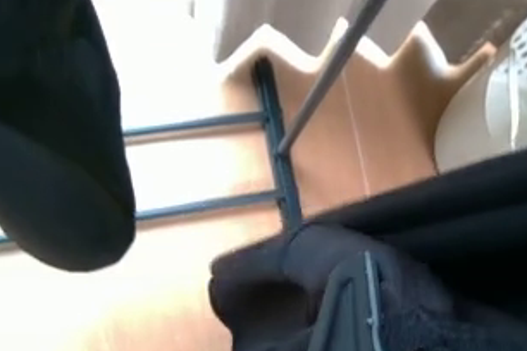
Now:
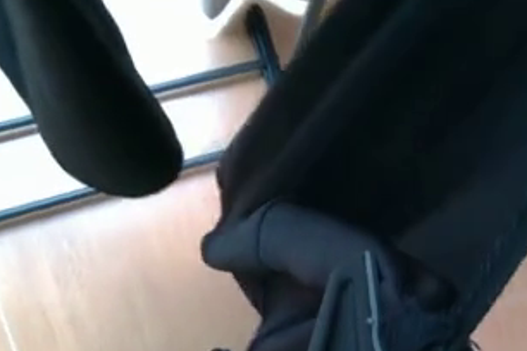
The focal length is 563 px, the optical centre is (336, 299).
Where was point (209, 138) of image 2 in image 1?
[201, 185]
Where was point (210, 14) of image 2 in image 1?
[218, 58]
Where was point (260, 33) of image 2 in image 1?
[267, 85]
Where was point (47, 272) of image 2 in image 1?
[8, 309]
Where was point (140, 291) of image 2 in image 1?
[108, 339]
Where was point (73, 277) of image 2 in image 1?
[36, 318]
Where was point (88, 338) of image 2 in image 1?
out of view
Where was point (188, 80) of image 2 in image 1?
[187, 123]
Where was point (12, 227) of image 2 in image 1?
out of view
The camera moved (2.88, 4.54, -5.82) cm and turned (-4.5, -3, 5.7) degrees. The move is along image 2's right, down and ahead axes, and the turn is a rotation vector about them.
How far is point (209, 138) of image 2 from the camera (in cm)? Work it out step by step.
Match in image 1: (201, 185)
Lens distortion: small
With the camera's turn undone = (201, 185) rotated by (4.5, 3, -5.7) degrees = (217, 153)
Shift in y = 153 − 138 = 15 px
Pixels from centre = 153 − 299 = -146 px
Depth = (focal length × move down − pixels from centre × move ahead) / shift = (563 × 4.54 − (-146) × (-5.82)) / 15 = (2556.02 − 849.72) / 15 = 1706.3 / 15 = 113.8 cm
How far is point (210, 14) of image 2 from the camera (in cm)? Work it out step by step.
Match in image 1: (218, 58)
Lens distortion: small
With the camera's turn undone = (218, 58) rotated by (4.5, 3, -5.7) degrees = (219, 19)
Shift in x = 219 − 210 = 9 px, too small to triangulate
Estimated depth ≈ 113.3 cm
